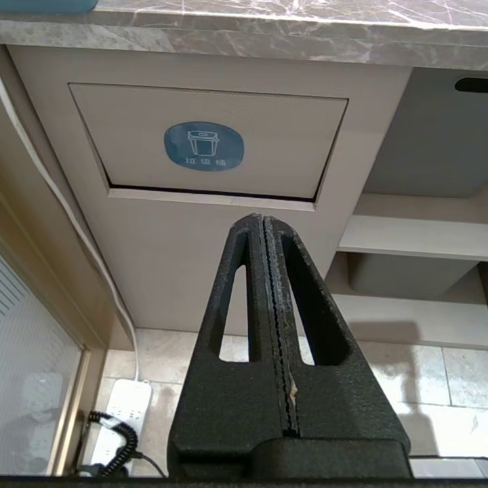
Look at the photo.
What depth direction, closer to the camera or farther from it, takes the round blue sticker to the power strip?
farther
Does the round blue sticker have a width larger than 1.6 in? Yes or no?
yes
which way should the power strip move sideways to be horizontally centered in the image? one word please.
right
